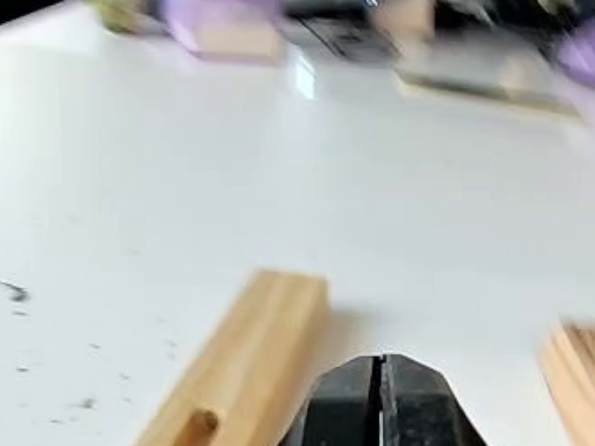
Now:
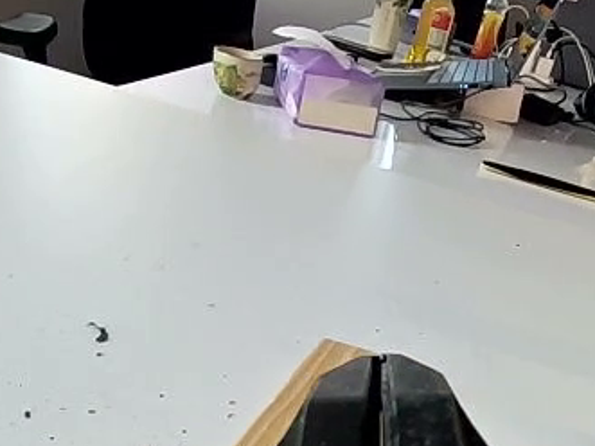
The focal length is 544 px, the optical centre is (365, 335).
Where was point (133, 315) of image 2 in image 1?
[47, 271]
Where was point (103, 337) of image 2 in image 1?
[20, 296]
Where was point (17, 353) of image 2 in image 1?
out of view
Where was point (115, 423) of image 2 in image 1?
[46, 380]
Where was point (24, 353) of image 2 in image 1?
out of view
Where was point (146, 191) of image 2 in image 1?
[47, 145]
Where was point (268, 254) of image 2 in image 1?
[190, 196]
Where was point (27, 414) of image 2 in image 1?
out of view
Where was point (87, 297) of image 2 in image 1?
out of view
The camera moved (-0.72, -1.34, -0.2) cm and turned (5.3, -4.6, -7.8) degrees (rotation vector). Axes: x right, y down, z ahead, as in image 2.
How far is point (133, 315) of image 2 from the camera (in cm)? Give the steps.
Match in image 1: (47, 271)
Lens distortion: small
Corrected for the turn = (47, 271) rotated by (-5.3, 4.6, 7.8) degrees = (113, 286)
Shift in y = 286 - 315 = -29 px
Pixels from centre = 286 - 335 = -49 px
Depth = (focal length · move down - pixels from centre · move ahead) / shift = (544 · (-1.34) - (-49) · (-0.2)) / (-29) = (-728.96 - 9.8) / (-29) = -738.76 / (-29) = 25.5 cm
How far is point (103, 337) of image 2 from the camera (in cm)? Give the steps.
Match in image 1: (20, 296)
Lens distortion: small
Corrected for the turn = (20, 296) rotated by (-5.3, 4.6, 7.8) degrees = (85, 306)
Shift in y = 306 - 337 = -31 px
Pixels from centre = 306 - 335 = -29 px
Depth = (focal length · move down - pixels from centre · move ahead) / shift = (544 · (-1.34) - (-29) · (-0.2)) / (-31) = (-728.96 - 5.8) / (-31) = -734.76 / (-31) = 23.7 cm
